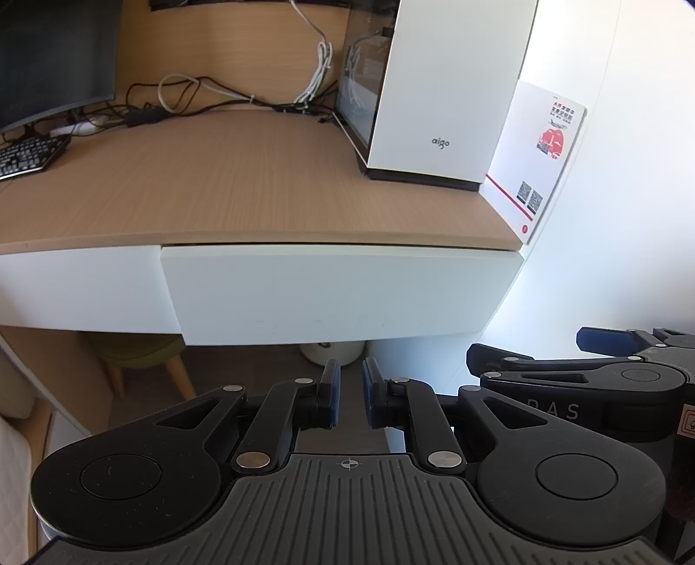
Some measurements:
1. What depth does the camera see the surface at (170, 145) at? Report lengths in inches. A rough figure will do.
Approx. 20 in
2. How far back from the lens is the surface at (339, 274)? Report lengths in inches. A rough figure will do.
Approx. 15 in
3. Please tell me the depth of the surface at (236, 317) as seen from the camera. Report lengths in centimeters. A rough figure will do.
Approx. 40 cm
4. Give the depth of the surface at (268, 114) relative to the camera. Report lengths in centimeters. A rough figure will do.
Approx. 70 cm
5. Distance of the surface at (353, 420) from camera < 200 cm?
Yes
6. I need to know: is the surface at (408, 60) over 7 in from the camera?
Yes
